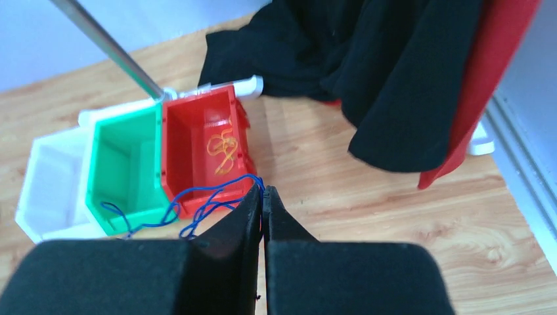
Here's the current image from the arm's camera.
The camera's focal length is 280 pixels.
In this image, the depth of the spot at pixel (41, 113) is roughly 61.9 cm.
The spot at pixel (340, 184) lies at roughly 41.5 cm from the camera.
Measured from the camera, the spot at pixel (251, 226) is 9.1 cm away.
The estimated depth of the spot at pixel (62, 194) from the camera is 49.4 cm.
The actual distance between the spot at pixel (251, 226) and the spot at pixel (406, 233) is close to 34.3 cm.
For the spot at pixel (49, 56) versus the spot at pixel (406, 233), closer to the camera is the spot at pixel (406, 233).
